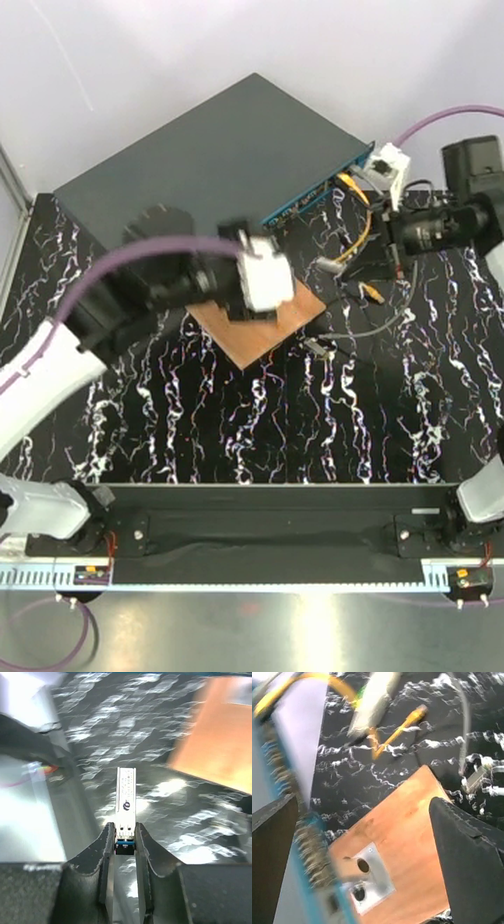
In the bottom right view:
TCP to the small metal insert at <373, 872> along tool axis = 12.0 cm
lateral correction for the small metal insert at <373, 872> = right
